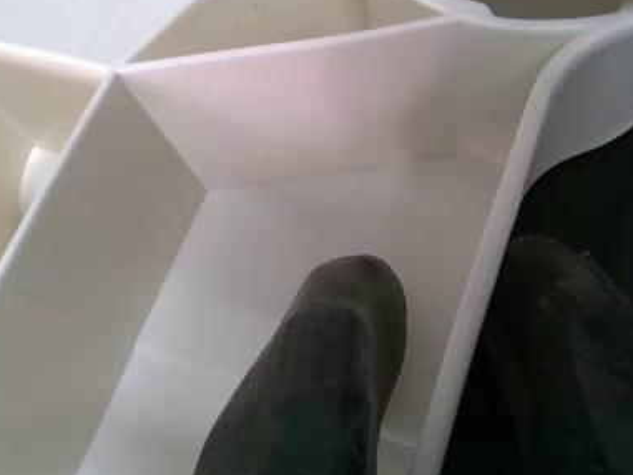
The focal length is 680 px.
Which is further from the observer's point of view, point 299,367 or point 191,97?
point 191,97

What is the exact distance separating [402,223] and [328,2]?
41mm

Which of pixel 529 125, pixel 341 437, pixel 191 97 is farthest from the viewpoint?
pixel 191 97

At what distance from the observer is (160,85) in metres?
0.119

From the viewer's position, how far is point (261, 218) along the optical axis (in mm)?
134

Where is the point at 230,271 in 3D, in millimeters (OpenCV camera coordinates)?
(-16, 7, 132)

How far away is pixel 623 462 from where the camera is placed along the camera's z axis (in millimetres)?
54

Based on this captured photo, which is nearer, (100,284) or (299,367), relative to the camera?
(299,367)

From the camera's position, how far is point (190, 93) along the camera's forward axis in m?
0.119

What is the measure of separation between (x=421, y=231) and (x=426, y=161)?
14 millimetres

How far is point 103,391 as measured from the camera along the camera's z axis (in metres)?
0.126

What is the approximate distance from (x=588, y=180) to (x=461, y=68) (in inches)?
1.46

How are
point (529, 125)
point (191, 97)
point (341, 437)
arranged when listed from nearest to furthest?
point (341, 437) → point (529, 125) → point (191, 97)

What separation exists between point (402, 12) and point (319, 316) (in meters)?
0.050

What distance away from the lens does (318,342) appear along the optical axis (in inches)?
2.73

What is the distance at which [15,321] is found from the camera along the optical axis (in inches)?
4.16

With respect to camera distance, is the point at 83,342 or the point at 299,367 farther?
the point at 83,342

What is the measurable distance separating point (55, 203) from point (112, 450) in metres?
0.044

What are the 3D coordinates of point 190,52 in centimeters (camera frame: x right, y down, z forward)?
(-2.2, -3.3, 12.3)

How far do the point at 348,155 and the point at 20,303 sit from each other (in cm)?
5.9

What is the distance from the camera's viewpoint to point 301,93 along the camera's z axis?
0.364ft

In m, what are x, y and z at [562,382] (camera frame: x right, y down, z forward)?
(0.023, 0.014, 0.063)

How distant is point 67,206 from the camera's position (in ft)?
0.374
